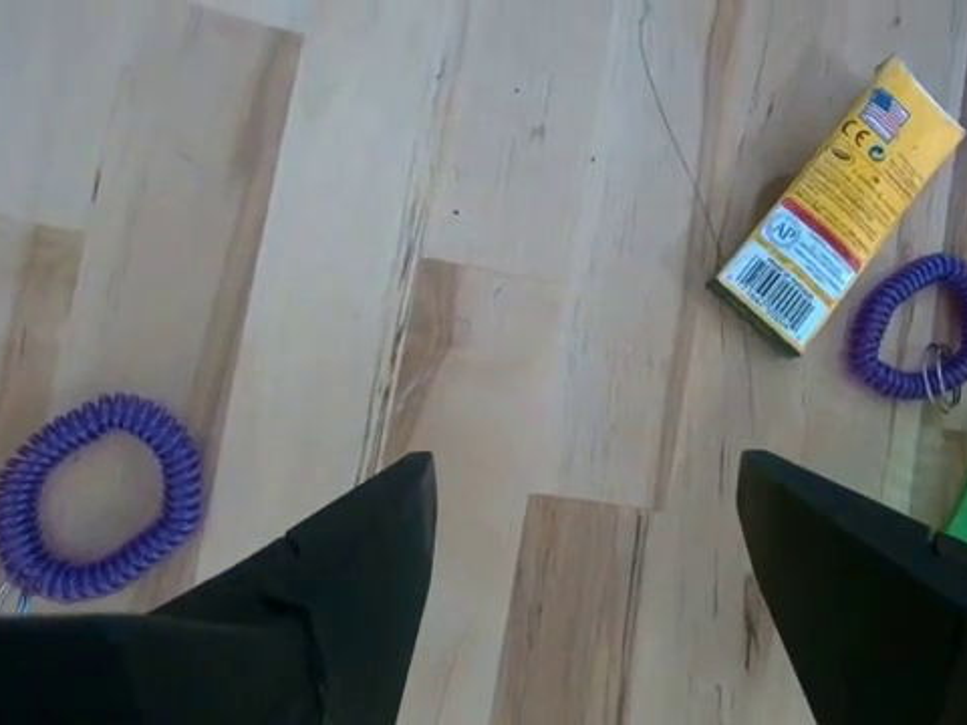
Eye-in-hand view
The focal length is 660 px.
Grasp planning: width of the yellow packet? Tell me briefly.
My estimate is 0.035 metres.
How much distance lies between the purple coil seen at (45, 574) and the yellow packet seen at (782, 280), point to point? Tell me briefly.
Roughly 0.218 metres in a straight line.
